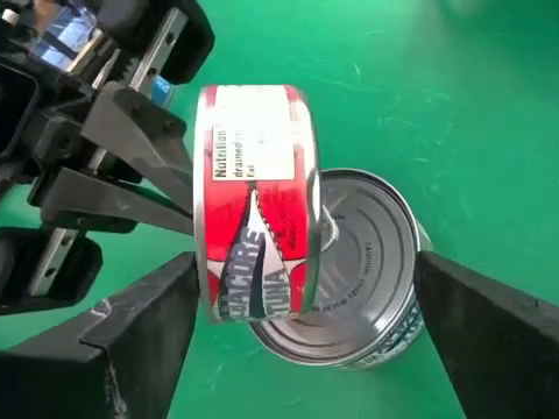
Which is further off, point (429, 288) or point (475, 144)?
point (475, 144)
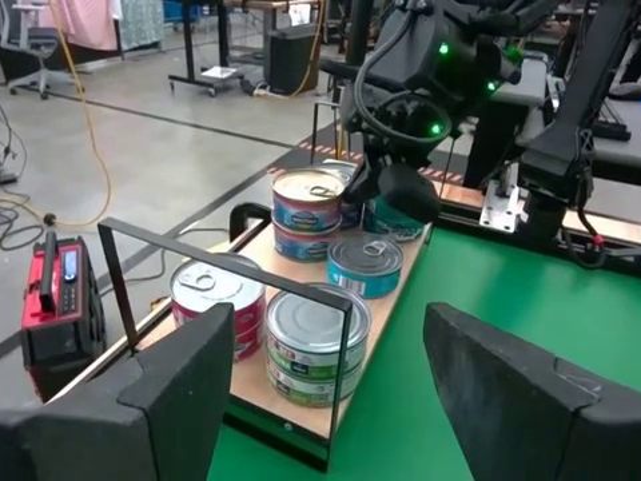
Which is further off, point (76, 52) or point (273, 227)?
point (76, 52)
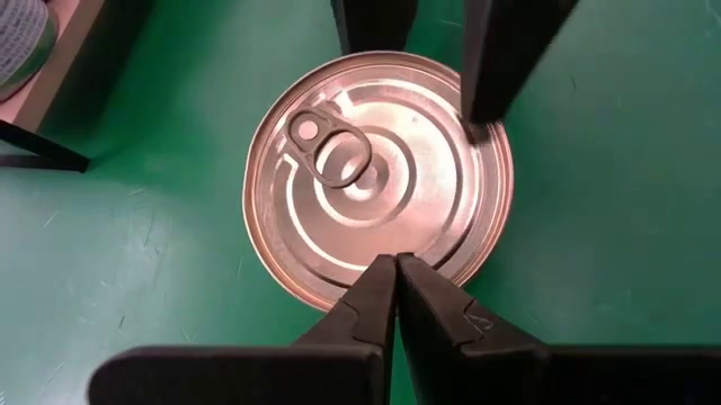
Which is further off, point (92, 168) or point (515, 206)?
point (92, 168)
